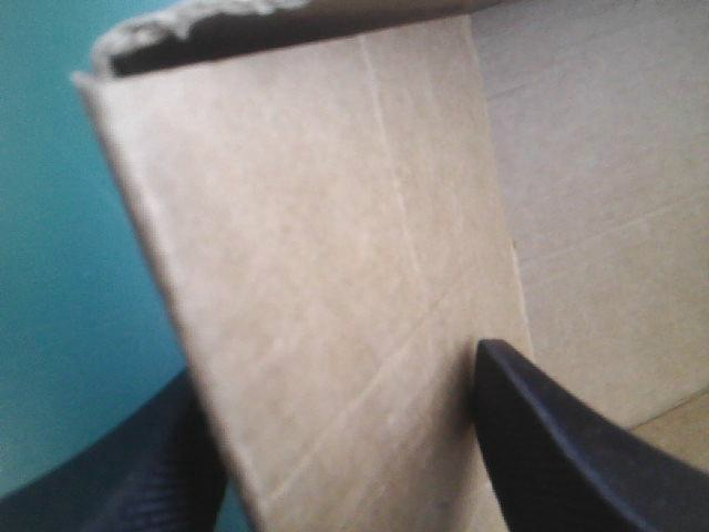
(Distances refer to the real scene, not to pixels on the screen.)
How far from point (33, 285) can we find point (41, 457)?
0.300 ft

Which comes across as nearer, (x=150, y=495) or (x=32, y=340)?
(x=150, y=495)

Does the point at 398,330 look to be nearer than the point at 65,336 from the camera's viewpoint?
Yes

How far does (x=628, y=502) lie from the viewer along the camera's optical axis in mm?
62

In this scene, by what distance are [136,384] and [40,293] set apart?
0.074 metres

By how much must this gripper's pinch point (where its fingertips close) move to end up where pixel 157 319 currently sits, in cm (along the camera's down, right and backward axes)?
(1.5, -11.2, -19.5)

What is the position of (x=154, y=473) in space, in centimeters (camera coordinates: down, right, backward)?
(3.2, -2.7, -7.6)

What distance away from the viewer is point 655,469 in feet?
0.229

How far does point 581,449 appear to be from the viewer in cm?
7.5

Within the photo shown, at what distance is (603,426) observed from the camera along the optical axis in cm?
8.2

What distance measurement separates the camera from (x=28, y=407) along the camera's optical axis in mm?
292

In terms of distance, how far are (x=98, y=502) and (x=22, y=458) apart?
273 millimetres

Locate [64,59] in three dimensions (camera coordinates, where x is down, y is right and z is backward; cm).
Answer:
(-11.3, -17.9, -34.7)

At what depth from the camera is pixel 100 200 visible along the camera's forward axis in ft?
1.073

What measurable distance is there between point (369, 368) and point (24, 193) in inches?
11.82

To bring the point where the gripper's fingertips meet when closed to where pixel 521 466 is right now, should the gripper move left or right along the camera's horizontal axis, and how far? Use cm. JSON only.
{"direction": "right", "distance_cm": 2.7}

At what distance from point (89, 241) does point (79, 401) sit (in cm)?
8.9

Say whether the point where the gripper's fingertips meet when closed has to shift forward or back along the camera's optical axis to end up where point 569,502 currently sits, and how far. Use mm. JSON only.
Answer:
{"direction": "back", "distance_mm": 47}

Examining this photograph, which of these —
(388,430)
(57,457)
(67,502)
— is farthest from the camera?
(57,457)

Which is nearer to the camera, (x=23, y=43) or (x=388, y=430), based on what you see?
(x=388, y=430)

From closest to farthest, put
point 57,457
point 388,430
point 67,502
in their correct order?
point 67,502
point 388,430
point 57,457

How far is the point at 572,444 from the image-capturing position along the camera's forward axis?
77mm

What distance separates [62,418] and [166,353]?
0.060 meters

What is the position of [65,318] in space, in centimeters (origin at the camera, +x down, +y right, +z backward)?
(4.4, -15.7, -30.6)

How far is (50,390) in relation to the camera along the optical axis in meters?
0.296

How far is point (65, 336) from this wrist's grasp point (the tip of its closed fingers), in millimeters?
243

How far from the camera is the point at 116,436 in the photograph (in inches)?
3.28
